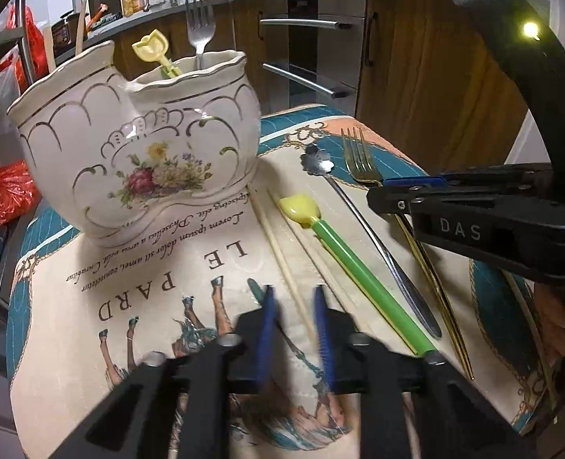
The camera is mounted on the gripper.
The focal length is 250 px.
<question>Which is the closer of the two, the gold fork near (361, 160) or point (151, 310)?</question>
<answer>point (151, 310)</answer>
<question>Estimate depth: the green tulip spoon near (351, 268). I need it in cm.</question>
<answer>13.3cm</answer>
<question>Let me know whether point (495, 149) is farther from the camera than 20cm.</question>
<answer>yep</answer>
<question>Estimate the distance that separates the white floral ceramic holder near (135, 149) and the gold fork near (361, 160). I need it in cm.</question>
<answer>17.5cm</answer>
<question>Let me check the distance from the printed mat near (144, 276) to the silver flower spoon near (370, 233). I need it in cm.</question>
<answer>15.0cm</answer>
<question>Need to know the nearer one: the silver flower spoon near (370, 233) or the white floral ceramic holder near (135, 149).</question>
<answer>the white floral ceramic holder</answer>
